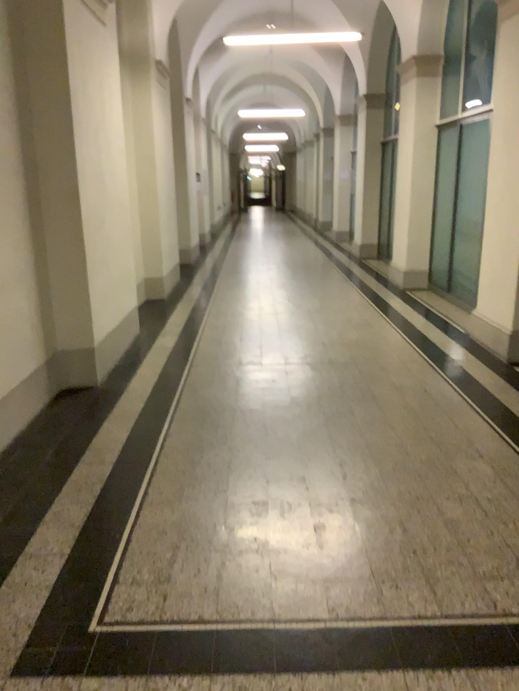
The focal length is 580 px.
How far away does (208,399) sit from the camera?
413 cm

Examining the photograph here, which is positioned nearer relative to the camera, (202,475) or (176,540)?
(176,540)

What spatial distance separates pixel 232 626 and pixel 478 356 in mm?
3553

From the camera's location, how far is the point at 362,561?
2350 mm

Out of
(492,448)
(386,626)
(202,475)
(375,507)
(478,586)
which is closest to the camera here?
(386,626)

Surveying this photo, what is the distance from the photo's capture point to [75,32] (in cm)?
406

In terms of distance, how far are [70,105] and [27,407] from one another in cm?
209

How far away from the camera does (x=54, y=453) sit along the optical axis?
11.0 feet

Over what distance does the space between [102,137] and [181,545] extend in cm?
343

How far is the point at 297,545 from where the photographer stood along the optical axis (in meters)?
2.47

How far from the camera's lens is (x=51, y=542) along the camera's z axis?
2.49 m

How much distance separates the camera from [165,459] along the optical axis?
10.7ft

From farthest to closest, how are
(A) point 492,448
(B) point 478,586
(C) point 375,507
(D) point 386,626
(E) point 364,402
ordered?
(E) point 364,402
(A) point 492,448
(C) point 375,507
(B) point 478,586
(D) point 386,626

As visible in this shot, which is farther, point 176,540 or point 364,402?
point 364,402

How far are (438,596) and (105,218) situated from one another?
12.3 ft

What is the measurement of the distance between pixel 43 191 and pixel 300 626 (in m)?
3.19

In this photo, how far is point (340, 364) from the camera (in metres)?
4.81

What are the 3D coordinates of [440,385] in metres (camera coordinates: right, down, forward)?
(1.36, 0.36, 4.30)

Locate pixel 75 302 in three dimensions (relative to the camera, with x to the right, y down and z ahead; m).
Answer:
(-1.35, -0.26, 4.28)

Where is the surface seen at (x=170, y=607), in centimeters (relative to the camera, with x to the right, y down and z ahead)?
(-32, 98, 211)

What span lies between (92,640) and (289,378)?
2781 mm

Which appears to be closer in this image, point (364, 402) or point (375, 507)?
point (375, 507)

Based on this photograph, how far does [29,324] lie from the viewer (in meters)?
3.70
